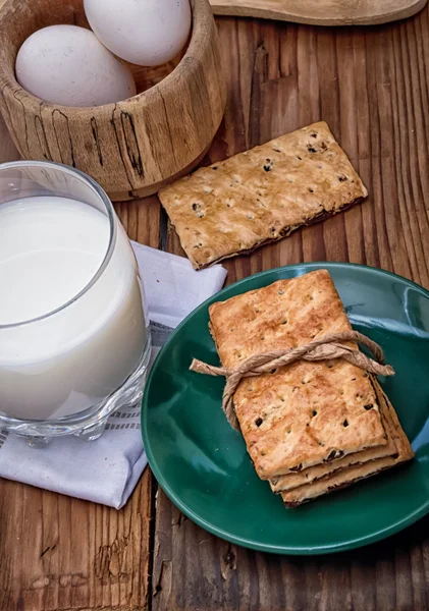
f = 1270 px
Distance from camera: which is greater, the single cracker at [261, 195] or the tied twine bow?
The single cracker is the more distant one.
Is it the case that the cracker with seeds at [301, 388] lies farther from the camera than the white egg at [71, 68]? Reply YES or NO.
NO.
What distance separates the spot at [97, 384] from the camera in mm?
The depth is 549 mm.
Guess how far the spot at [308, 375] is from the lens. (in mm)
About 537 mm from the camera.
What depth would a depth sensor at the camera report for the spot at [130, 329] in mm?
Depth: 546 mm.
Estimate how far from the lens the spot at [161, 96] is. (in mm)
Around 605 mm.
